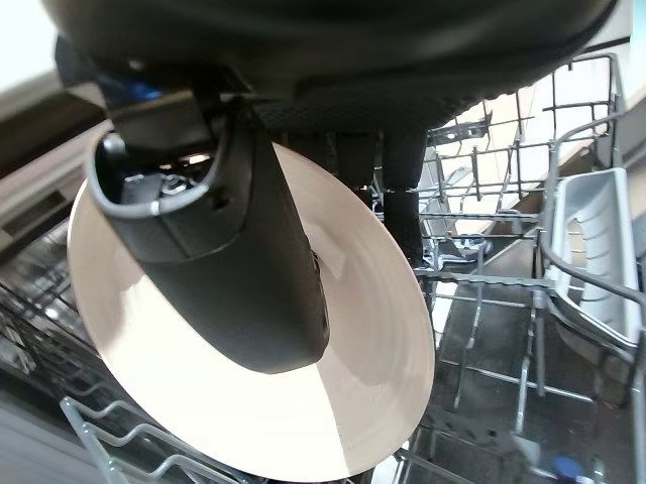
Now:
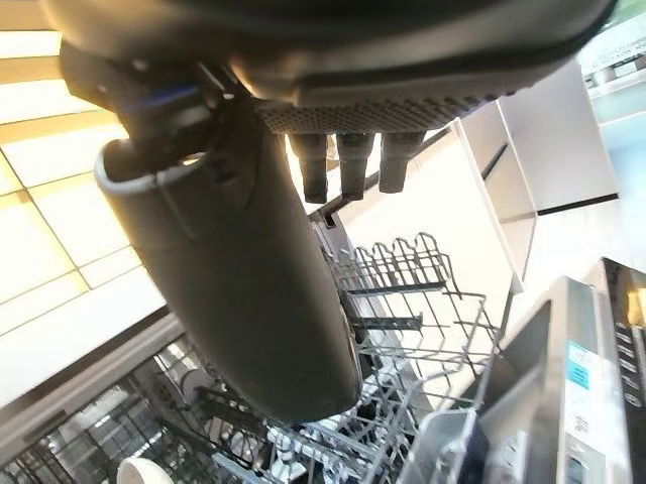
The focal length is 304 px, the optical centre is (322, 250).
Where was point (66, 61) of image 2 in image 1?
on the gripper
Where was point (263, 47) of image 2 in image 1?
on the gripper
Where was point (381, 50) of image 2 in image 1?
on the gripper
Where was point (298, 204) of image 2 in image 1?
moved
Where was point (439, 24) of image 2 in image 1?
on the gripper
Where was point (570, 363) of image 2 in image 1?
out of view
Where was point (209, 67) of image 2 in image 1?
on the gripper
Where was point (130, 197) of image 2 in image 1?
on the gripper
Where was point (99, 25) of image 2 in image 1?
moved
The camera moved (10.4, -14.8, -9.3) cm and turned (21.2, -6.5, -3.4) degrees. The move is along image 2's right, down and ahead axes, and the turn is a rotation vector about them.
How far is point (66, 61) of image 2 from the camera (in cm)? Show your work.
In image 1: it moves with the camera, so can't triangulate
Depth ~ 4.8 cm
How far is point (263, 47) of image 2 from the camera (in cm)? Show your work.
In image 1: it moves with the camera, so can't triangulate
Depth ~ 4.4 cm
